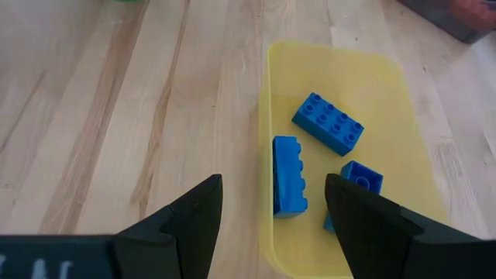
1. How big is the gap between the gripper tips and the yellow bin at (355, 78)?
18.8 cm.
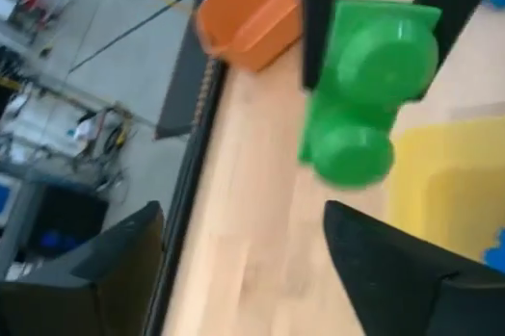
2. How big is the gap between the gripper tips and the yellow bin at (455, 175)?
22.6 cm.
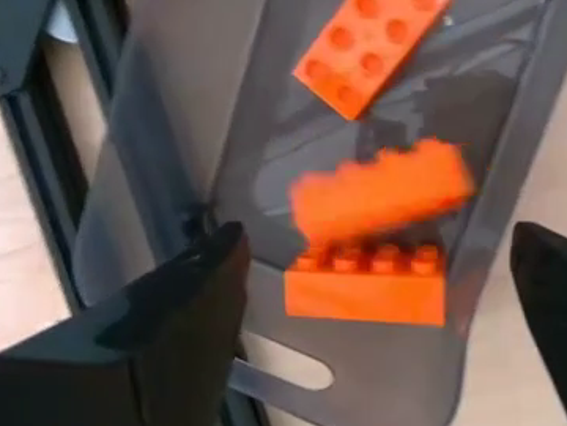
3. How big is the gap between the gripper tips and the studded orange block at (396, 2)?
11.2 cm.
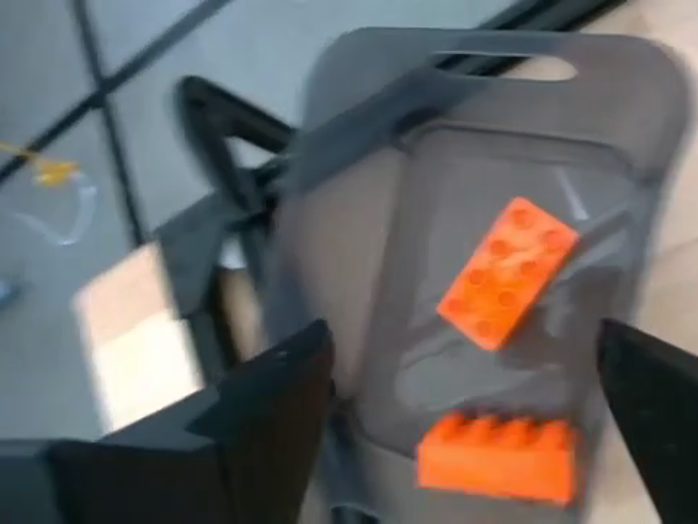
4. How big is the gap between the gripper tips and the studded orange block at (528, 242)?
10.4 cm.
